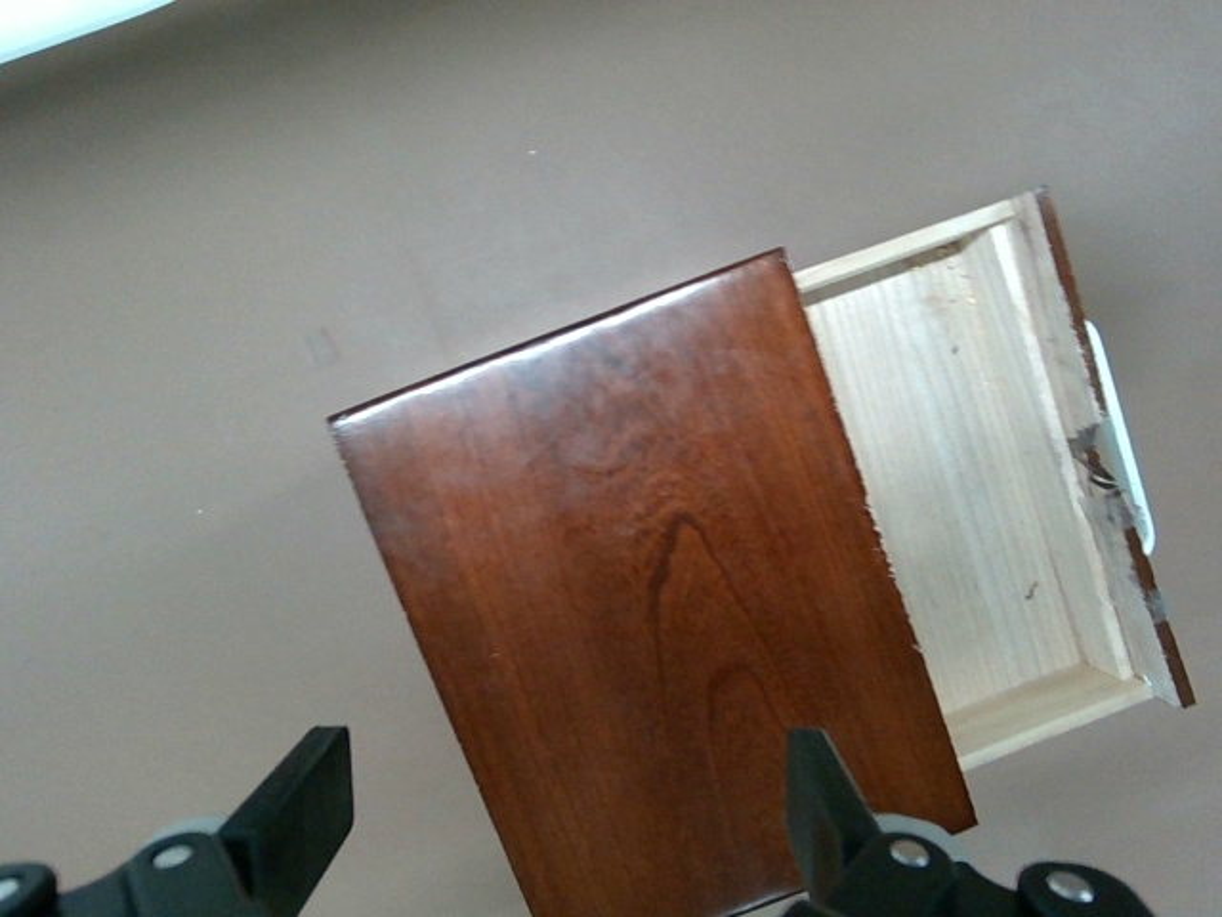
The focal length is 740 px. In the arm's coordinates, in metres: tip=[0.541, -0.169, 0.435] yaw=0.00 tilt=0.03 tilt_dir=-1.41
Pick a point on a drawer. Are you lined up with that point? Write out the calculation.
Drawer: pixel (948, 325)
Where the gripper would land: (596, 533)
Error right in the image ≈ 0.232 m
Error up in the image ≈ 0.112 m
Image right, in the arm's axes = (cos(yaw), sin(yaw)) = (cos(0.00), sin(0.00)) = (1.000, 0.000)
Image up, in the arm's axes = (-sin(yaw), cos(yaw)) = (0.000, 1.000)
Move = error right × image right + error up × image up = 0.232 × (1.000, 0.000) + 0.112 × (0.000, 1.000) = (0.232, 0.112) m
New position = tip + move = (0.541, -0.169) + (0.232, 0.112) = (0.773, -0.057) m
Distance to move = √(0.232² + 0.112²) = 0.258 m
Lined up (within 0.02 m)? 0.258 ≥ 0.02, so no
